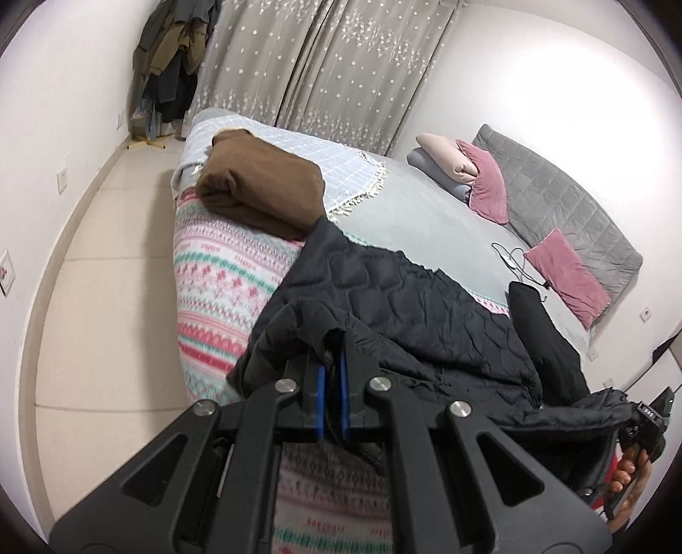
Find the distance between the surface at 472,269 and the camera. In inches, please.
32.2 in
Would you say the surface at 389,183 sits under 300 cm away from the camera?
yes
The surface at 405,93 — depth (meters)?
2.275 m
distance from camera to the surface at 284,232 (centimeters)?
50.9 cm
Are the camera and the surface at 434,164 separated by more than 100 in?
no
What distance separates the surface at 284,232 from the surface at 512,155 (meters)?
2.152 m
